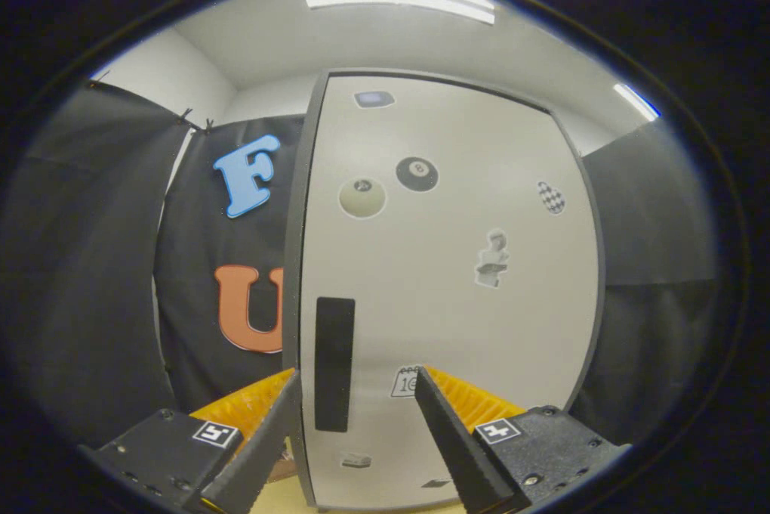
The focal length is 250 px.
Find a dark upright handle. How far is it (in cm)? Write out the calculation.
Pixel: (335, 364)
Edges: (314, 363), (351, 365)
Size in pixels = √((351 - 314)² + (365 - 363)²) = 37 px
True size ≈ 3.3 cm
Depth = focal length × true size / size in pixels = 250 × 3.3 / 37 = 22.3 cm
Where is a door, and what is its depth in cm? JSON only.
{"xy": [449, 302], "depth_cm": 20.7}
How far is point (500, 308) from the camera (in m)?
0.204
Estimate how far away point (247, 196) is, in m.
0.809
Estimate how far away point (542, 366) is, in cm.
20.0
